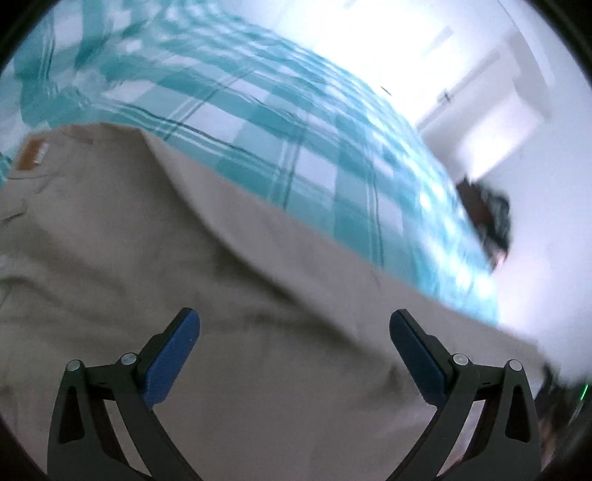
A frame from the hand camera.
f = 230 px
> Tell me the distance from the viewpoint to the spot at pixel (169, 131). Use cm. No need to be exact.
24
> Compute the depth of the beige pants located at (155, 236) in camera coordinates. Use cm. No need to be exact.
16
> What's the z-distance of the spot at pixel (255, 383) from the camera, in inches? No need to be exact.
6
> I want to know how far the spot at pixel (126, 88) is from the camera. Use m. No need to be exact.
0.23
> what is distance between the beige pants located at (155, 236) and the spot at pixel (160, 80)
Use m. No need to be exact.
0.32
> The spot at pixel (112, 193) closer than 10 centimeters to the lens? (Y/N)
N
